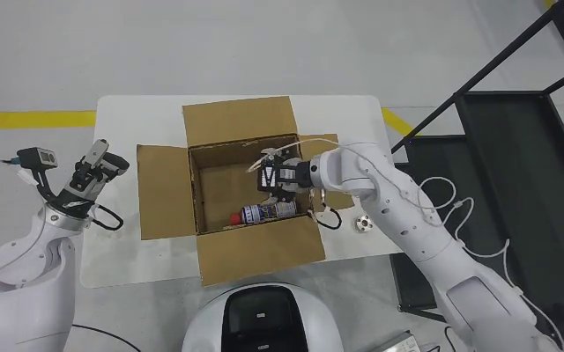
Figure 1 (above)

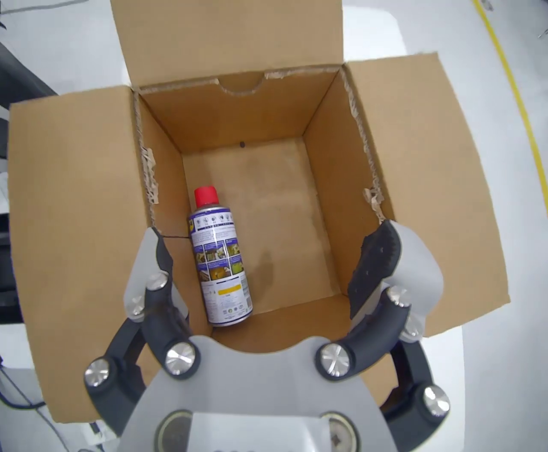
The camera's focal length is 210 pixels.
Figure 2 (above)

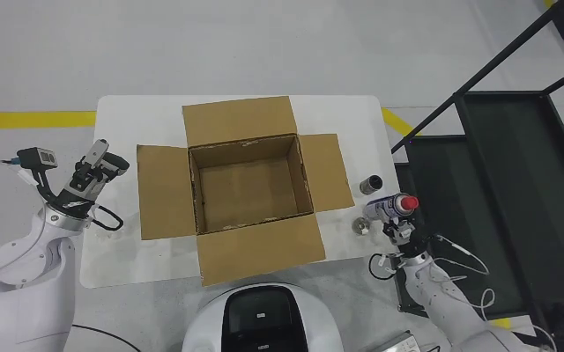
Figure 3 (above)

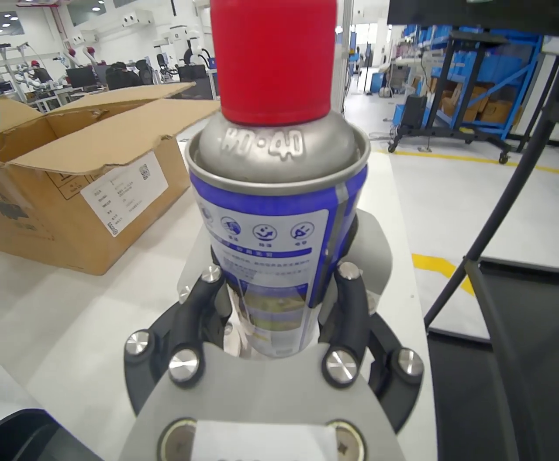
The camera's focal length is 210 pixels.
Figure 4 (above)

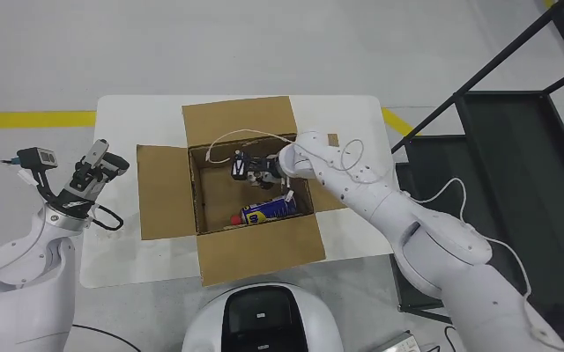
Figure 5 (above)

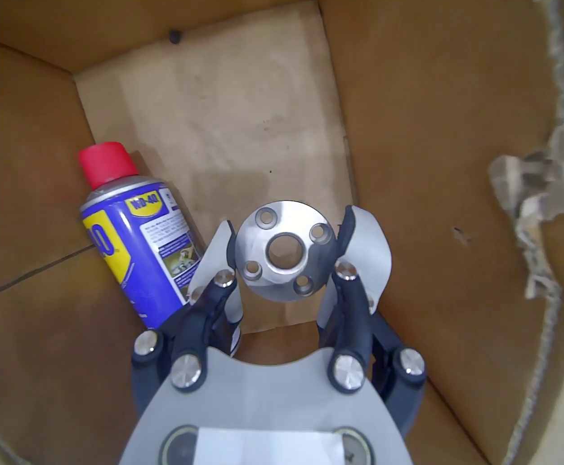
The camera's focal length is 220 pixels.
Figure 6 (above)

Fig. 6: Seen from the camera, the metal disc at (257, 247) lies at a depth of 4.3 inches.
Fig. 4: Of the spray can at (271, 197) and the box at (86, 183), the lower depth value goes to the spray can.
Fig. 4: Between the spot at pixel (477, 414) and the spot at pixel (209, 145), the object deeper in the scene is the spot at pixel (477, 414).
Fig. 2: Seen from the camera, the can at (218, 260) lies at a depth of 10.7 inches.
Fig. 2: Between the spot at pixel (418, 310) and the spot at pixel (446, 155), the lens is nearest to the spot at pixel (418, 310).
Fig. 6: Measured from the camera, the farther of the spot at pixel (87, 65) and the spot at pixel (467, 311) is the spot at pixel (87, 65).
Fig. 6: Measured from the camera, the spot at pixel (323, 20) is 6.1 inches away.
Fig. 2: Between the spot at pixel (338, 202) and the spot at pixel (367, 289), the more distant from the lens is the spot at pixel (338, 202).
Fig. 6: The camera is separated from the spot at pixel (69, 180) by 5.9 inches.
